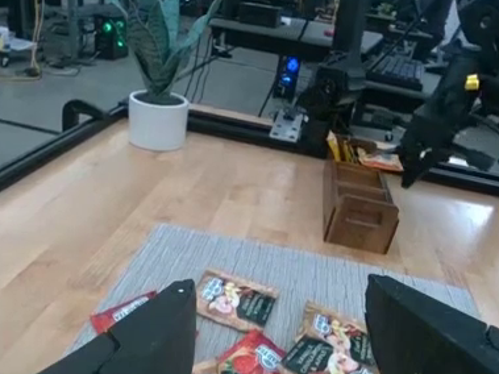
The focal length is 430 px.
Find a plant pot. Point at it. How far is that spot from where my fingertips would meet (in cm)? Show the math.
Where the fingertips would meet: at (277, 288), depth ≈ 11.0 cm
Plant pot: at (157, 121), depth ≈ 66.1 cm
Ahead = object depth - fingertip depth = 66.1 - 11.0 = 55.1 cm
Right of the fingertips ≈ -13.5 cm
Down from the fingertips ≈ -16.2 cm
Total distance = sqrt(ahead^2 + right^2 + down^2) = sqrt(55.1^2 + (-13.5)^2 + (-16.2)^2) = 59.0 cm
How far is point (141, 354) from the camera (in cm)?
6.7
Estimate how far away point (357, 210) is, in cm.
48.7
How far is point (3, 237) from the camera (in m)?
0.430
